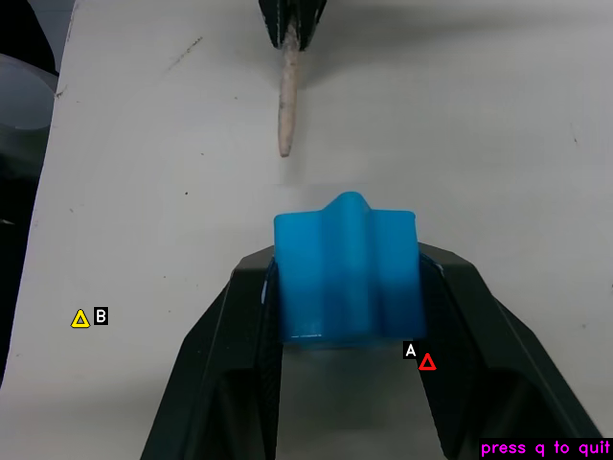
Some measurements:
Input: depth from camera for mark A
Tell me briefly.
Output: That's 7.7cm.
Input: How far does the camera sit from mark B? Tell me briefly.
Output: It's about 9.7cm away.
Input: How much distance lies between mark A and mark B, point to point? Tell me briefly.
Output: approx 8.7cm
